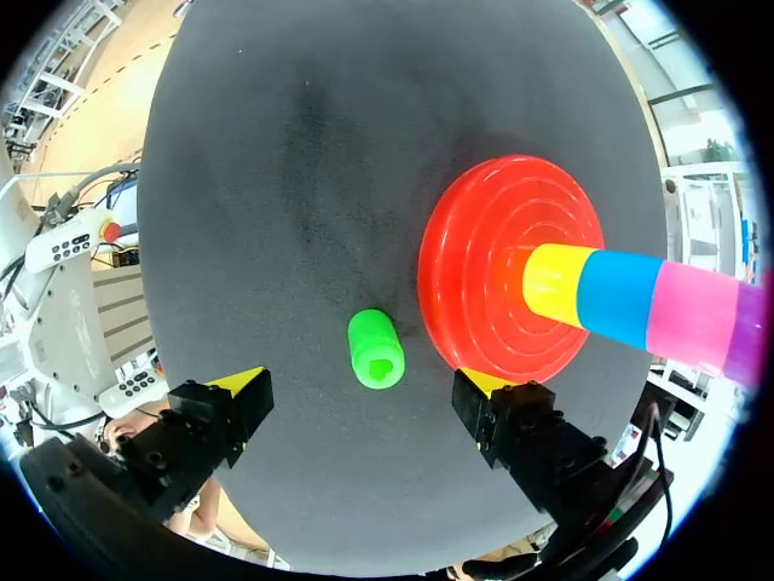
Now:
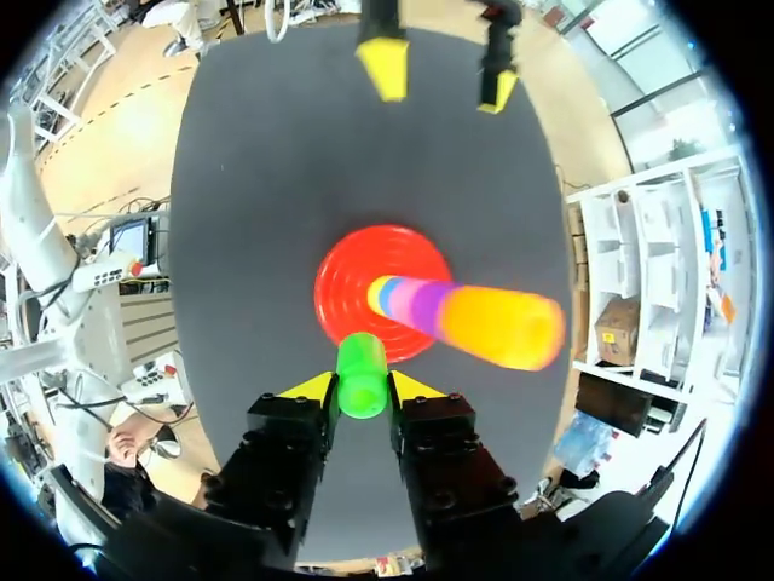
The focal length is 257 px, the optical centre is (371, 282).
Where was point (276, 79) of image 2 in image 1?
out of view
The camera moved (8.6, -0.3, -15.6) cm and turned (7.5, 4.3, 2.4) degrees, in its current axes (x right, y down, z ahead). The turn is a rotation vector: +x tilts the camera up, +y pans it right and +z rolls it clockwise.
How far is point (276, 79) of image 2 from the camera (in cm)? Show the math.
In image 1: out of view, so can't triangulate
Depth ≈ 28.8 cm
